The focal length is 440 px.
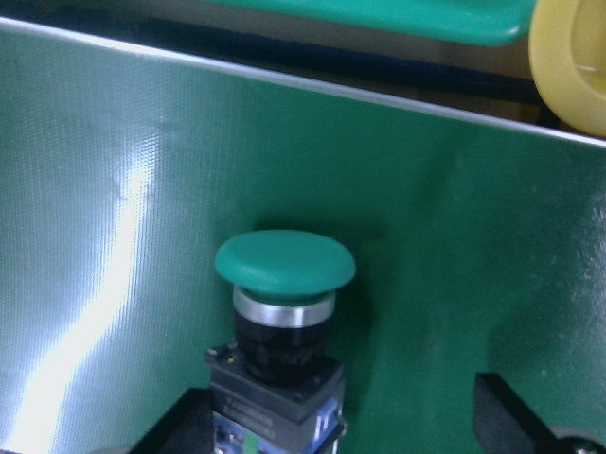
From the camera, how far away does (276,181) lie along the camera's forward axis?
0.432 ft

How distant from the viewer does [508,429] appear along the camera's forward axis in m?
0.119

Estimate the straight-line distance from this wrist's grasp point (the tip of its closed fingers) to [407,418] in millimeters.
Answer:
27

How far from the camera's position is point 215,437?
142mm

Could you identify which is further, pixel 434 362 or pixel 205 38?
pixel 205 38

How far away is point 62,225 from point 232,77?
7.4cm

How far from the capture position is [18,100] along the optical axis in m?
0.127

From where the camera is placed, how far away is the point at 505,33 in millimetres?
154

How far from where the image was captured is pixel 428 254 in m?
0.137

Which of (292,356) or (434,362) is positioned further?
(434,362)

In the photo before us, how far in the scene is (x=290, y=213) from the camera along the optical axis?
5.31 inches

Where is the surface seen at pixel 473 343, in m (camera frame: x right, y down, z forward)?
(0.056, 0.040, 0.147)

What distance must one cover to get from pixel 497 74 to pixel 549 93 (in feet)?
0.102

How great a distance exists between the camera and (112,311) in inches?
5.93

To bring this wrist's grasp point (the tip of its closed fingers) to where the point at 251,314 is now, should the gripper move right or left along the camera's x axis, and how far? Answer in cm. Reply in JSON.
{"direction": "left", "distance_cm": 2.7}

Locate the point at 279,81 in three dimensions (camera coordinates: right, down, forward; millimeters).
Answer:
(-8, -40, 122)

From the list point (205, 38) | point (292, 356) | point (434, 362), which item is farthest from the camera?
point (205, 38)

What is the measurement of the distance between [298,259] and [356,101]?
0.047 meters

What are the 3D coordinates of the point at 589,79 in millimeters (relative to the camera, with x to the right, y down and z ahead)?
(105, -54, 163)

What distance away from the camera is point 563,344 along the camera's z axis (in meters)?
0.146

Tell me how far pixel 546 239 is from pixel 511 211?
0.015 meters

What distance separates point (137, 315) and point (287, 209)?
0.216 ft

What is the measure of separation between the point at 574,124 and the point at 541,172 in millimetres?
50

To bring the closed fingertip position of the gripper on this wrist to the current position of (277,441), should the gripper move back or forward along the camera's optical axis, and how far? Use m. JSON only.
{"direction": "back", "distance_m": 0.035}

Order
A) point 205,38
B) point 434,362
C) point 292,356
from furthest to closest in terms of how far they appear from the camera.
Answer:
1. point 205,38
2. point 434,362
3. point 292,356

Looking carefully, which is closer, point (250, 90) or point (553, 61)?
point (250, 90)

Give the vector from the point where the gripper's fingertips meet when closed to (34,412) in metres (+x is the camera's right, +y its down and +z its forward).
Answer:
(-0.116, 0.012, 0.007)
